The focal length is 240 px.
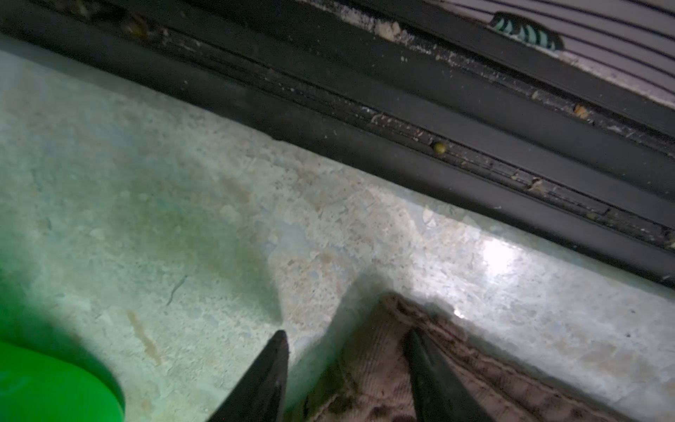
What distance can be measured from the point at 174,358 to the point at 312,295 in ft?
0.253

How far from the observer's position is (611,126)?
0.117 metres

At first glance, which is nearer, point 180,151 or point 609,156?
point 180,151

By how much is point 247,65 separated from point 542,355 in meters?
0.168

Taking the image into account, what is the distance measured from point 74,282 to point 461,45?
0.202 meters

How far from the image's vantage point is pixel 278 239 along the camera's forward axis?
0.091 meters

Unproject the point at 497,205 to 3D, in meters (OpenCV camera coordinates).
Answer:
(0.064, -0.001, 0.100)

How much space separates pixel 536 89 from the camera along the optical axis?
4.65 inches

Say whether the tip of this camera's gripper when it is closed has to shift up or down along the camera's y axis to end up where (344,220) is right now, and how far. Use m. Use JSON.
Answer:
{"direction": "up", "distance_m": 0.046}

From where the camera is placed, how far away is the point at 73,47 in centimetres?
9.2

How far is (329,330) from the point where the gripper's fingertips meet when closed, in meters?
0.010

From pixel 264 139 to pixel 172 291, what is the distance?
0.246 feet

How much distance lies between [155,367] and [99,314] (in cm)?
3.5

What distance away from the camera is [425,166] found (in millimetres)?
98

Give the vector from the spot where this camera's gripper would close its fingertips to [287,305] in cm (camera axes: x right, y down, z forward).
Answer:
(-2.4, -1.2, 0.5)

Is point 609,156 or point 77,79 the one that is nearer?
point 77,79

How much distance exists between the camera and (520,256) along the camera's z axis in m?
0.087

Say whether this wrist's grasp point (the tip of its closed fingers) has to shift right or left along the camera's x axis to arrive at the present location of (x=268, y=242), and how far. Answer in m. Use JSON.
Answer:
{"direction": "left", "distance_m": 0.029}

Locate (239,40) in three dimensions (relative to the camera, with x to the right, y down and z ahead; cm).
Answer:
(-4.2, -6.2, 9.3)

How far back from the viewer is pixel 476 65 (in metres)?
0.117

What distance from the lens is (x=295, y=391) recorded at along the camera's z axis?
0.114 m

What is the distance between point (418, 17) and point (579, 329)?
14.4cm

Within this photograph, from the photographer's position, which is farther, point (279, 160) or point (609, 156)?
point (609, 156)

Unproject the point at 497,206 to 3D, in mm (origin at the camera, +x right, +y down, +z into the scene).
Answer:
(64, -1, 100)

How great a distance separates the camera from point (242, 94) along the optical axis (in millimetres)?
94
